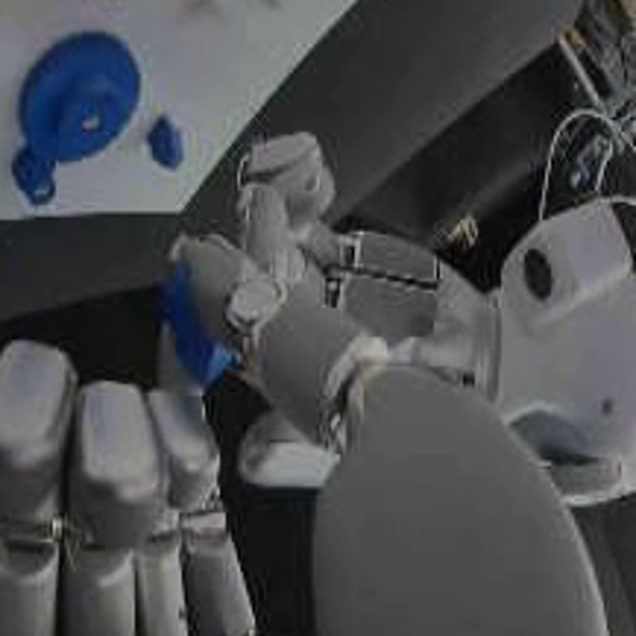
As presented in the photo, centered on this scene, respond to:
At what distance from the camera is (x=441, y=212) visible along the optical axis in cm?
143.3

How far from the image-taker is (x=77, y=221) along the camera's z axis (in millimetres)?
261

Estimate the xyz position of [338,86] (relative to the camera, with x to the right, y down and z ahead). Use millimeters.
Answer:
(23, -175, 360)

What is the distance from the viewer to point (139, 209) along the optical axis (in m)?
0.294

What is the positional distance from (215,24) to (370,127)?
317 millimetres

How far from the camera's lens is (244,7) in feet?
0.656

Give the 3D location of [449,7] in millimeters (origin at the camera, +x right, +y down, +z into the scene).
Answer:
(129, -240, 341)

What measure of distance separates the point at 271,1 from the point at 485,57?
0.394m

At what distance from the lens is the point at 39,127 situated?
151 millimetres

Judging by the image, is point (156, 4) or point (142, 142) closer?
point (156, 4)

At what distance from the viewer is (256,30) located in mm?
222

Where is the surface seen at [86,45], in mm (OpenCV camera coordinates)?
(-94, -100, 143)

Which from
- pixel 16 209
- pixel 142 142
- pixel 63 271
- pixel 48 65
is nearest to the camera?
pixel 48 65

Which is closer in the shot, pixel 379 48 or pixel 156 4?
pixel 156 4

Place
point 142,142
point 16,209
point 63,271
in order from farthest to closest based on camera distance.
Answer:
point 63,271, point 142,142, point 16,209

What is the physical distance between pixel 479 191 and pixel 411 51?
3.617ft

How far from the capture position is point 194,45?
200mm

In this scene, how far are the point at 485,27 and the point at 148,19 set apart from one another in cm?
39.5

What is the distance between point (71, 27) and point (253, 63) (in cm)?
12.7

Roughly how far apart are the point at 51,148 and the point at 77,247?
14.0 centimetres

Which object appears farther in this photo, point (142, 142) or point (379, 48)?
point (379, 48)

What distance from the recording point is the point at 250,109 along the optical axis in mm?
288

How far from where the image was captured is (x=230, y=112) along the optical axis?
275mm
